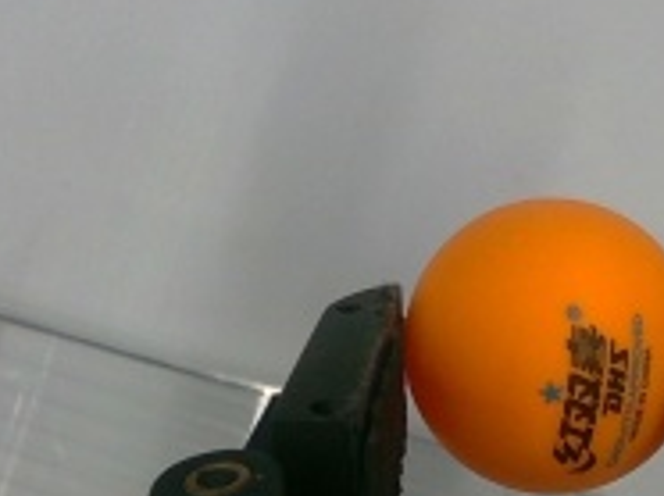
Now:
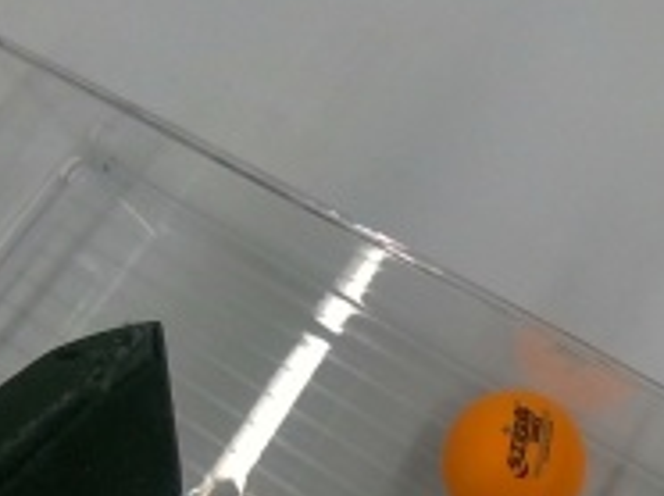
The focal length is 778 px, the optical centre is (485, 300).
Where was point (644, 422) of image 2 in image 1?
hidden
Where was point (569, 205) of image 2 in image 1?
[416, 222]
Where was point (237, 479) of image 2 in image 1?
out of view
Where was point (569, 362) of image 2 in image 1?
hidden
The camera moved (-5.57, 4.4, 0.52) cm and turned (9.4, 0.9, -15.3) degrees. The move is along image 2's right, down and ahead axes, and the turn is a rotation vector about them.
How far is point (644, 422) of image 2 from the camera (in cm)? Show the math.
Match in image 1: hidden, so can't triangulate
Depth ≈ 24.7 cm
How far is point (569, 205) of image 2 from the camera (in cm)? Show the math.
Match in image 1: (416, 222)
Lens distortion: small
Corrected for the turn = (416, 222) rotated by (-9.4, -0.9, 15.3) degrees = (410, 331)
Disparity in x = 410 − 569 = -159 px
Pixels from centre = 410 − 485 = -75 px
Depth = (focal length × move right − pixels from centre × move ahead) ÷ disparity = (778 × (-5.57) − (-75) × 0.52) ÷ (-159) = (-4333.46 − (-39)) ÷ (-159) = -4294.46 ÷ (-159) = 27.0 cm
